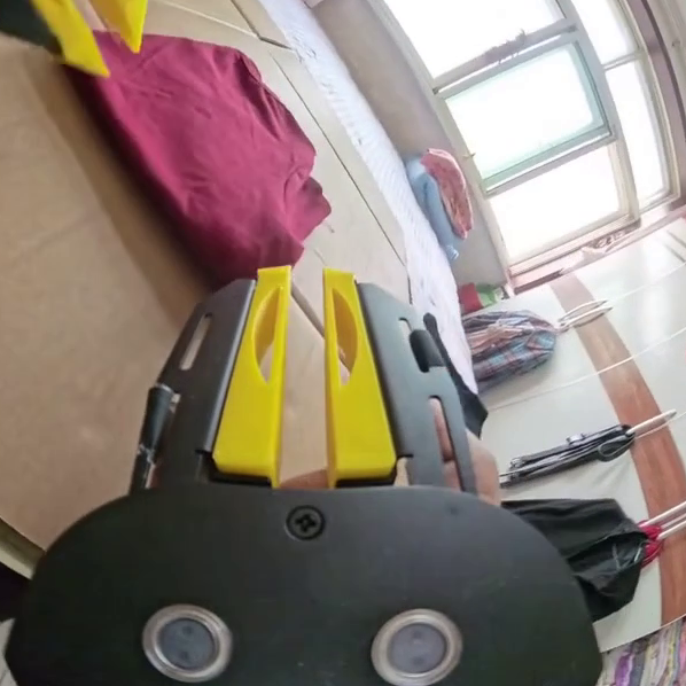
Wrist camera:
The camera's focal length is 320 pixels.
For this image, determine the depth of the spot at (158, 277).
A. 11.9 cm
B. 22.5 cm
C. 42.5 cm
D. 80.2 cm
B.
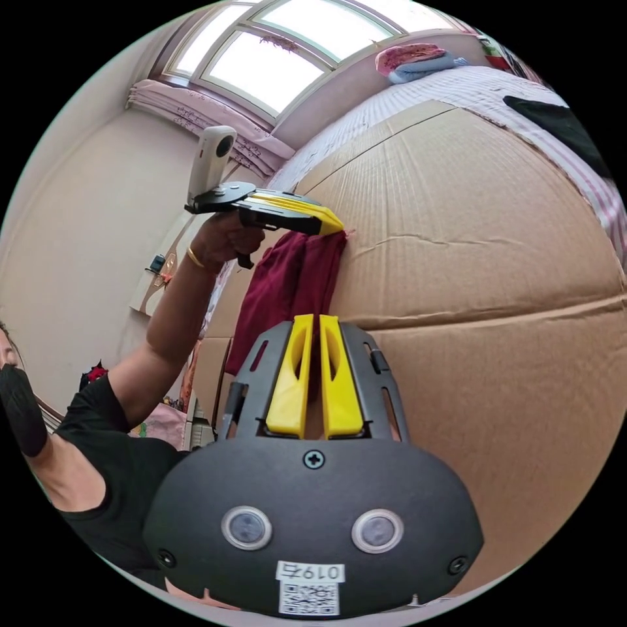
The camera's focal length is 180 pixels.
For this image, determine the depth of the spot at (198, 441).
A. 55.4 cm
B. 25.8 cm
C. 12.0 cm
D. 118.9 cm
D.
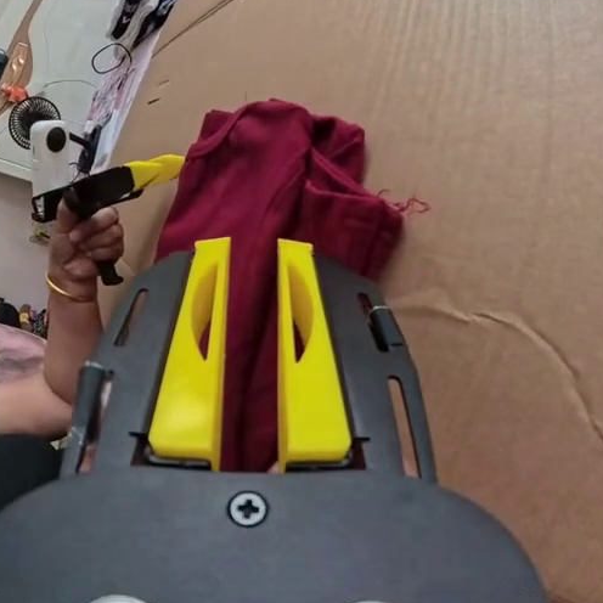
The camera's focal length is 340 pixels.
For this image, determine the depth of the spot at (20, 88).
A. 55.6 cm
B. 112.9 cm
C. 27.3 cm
B.
